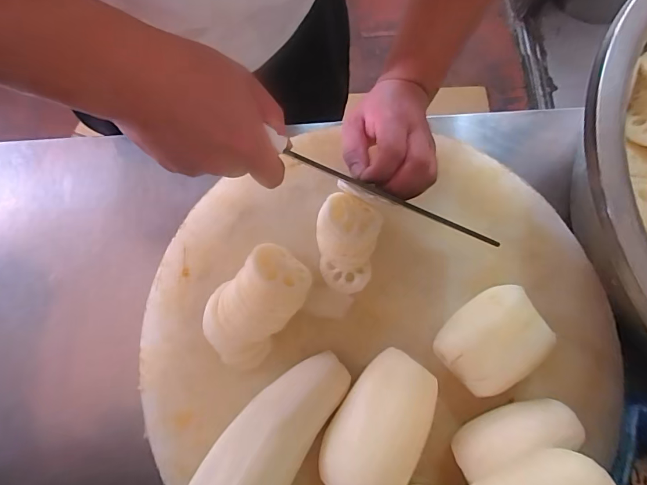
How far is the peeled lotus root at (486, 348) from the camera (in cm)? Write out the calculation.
Edges: (450, 371), (536, 308)
Actual size ≈ 9.8 cm
Size in the image = √((536 - 450)² + (371 - 308)²) = 107 px
Focal length ≈ 400 px
Distance from the camera = focal length × actual size / size in the image = 400 × 9.8 / 107 = 36.6 cm
